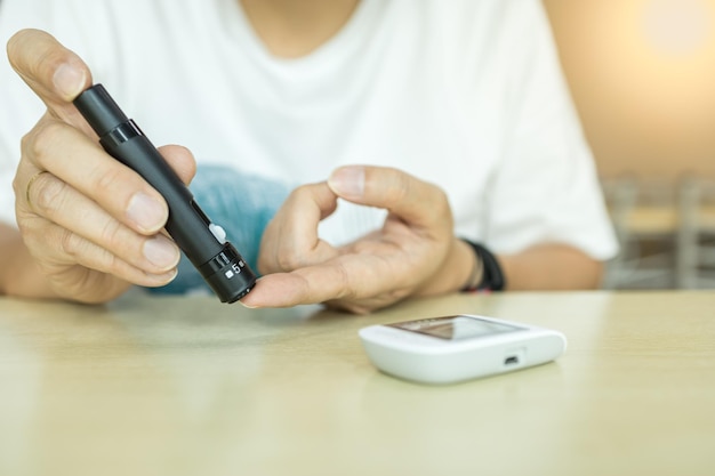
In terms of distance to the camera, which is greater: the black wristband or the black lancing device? the black wristband
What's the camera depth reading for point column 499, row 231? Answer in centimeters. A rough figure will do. Its depth is about 88 centimetres.
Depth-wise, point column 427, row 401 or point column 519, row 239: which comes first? Point column 427, row 401 sits closer.
